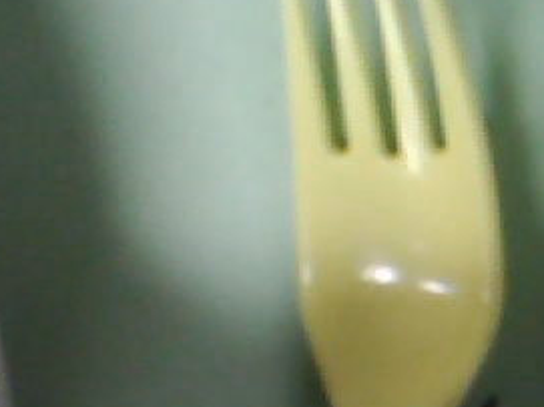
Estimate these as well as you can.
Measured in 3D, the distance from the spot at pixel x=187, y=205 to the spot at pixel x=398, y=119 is 0.030 meters.
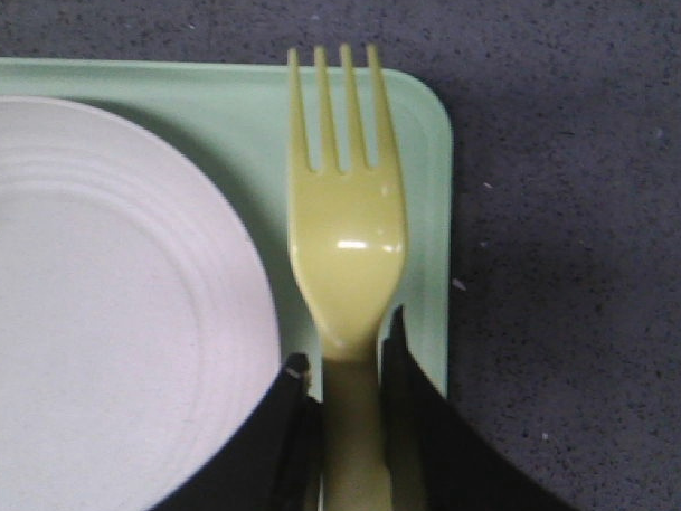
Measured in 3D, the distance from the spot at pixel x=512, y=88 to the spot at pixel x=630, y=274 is 0.102 meters.
